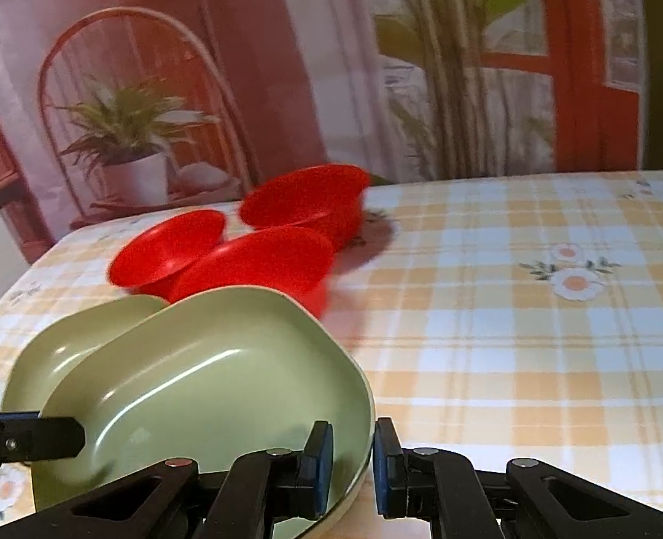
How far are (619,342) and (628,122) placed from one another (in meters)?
0.331

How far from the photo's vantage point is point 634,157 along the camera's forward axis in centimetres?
44.5

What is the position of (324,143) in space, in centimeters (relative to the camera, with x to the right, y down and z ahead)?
(-1.0, -16.7, 59.6)

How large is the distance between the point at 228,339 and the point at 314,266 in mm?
129

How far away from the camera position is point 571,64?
42.0cm

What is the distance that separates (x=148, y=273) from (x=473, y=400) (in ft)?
1.039

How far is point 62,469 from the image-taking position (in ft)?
0.509

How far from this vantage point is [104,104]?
0.644m

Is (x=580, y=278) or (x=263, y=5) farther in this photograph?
(x=263, y=5)

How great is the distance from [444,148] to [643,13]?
0.301 m

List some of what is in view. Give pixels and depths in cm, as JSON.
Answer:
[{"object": "table", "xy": [588, 373], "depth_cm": 22.8}]

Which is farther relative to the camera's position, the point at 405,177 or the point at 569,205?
the point at 405,177

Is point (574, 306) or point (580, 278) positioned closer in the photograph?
point (574, 306)

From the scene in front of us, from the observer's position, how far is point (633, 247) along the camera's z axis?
1.003 ft

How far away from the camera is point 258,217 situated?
16.49 inches

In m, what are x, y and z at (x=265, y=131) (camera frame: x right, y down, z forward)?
(-0.092, -0.192, 0.612)

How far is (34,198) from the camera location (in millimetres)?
838

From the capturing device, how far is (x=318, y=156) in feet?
2.002
